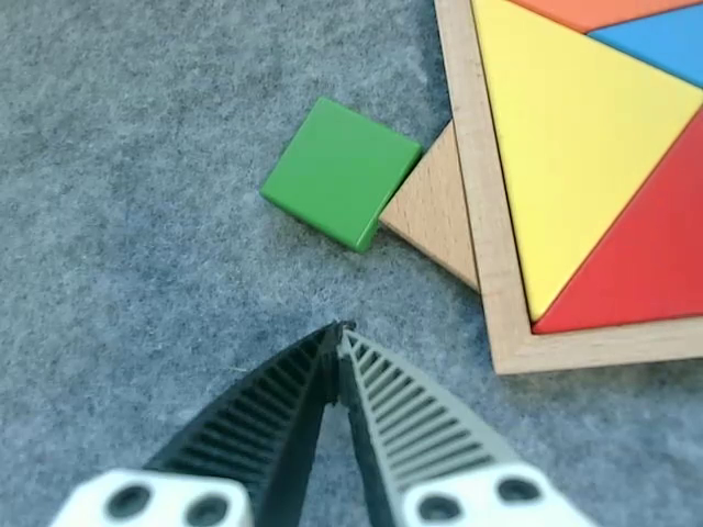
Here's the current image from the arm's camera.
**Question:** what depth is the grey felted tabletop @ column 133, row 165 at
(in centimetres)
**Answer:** 17.9 cm or so.

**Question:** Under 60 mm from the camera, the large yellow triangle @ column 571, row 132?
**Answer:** no

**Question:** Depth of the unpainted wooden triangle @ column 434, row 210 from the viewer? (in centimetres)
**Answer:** It's about 13.8 cm away.

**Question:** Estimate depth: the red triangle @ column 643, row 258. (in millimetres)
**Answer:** Approximately 119 mm.

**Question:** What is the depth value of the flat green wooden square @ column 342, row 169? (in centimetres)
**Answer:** It's about 14.5 cm away.

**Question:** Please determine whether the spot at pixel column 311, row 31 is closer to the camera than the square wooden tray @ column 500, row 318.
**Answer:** no

